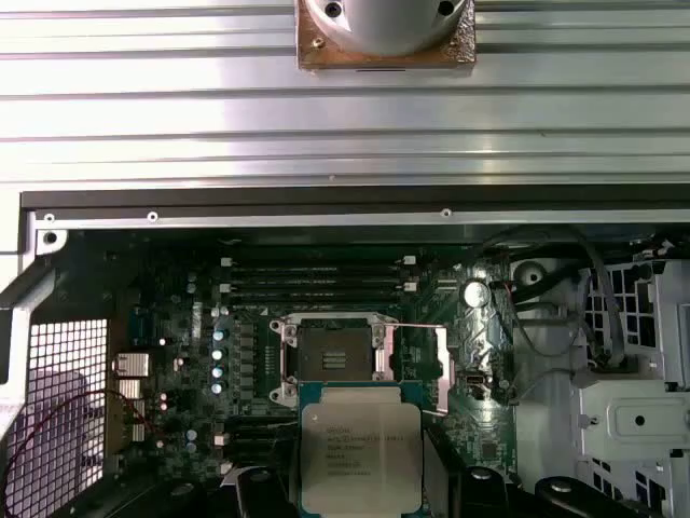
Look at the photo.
Find which of pixel column 199, row 206 and pixel column 445, row 140 lies farther from the camera. Format: JSON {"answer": "pixel column 445, row 140"}
Does the gap between the lens and pixel column 256, row 302 exceed 400 millimetres? Format: JSON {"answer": false}
quick check: pixel column 308, row 46 or pixel column 128, row 207 closer to cam? Format: JSON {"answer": "pixel column 128, row 207"}
Estimate depth: pixel column 464, row 117. Give it in mm. Format: JSON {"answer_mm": 374}
Taking 190 millimetres as the threshold, is pixel column 149, row 460 beyond it from the camera? Format: JSON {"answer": true}
